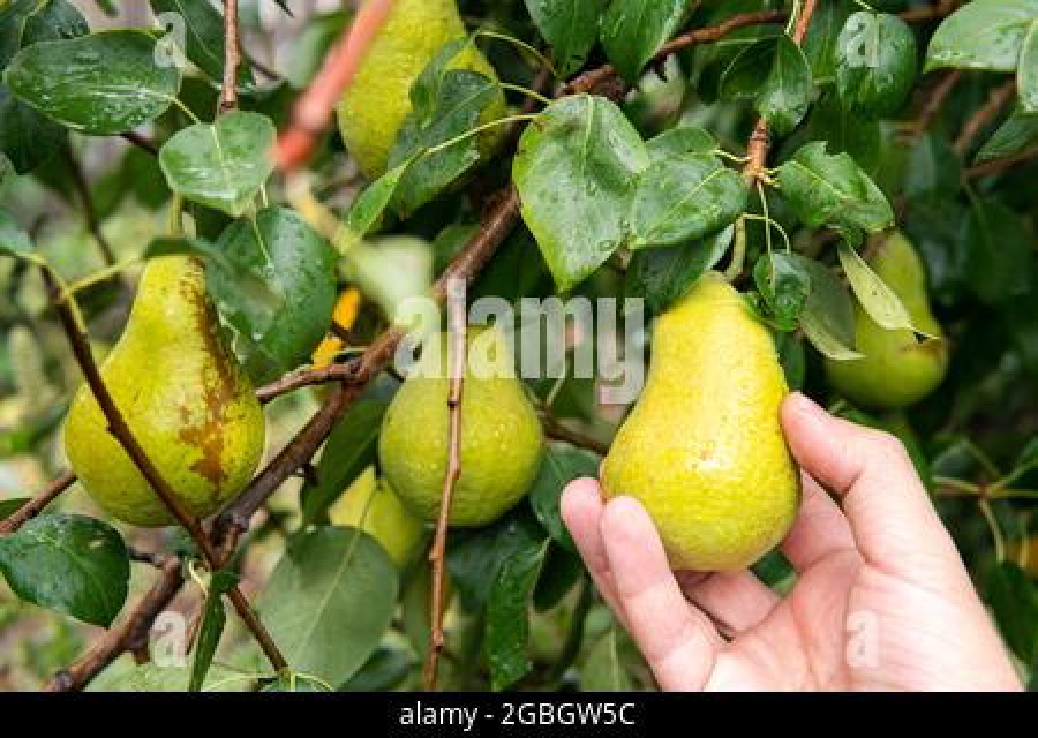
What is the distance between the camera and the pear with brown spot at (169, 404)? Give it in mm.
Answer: 742 mm.
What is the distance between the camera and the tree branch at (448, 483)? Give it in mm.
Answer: 752 mm.
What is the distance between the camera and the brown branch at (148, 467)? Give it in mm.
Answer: 700 mm.
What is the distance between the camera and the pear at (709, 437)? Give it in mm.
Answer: 718 mm.
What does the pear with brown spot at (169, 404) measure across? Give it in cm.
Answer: 6.8 cm.
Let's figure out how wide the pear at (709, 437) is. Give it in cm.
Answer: 5.8 cm.
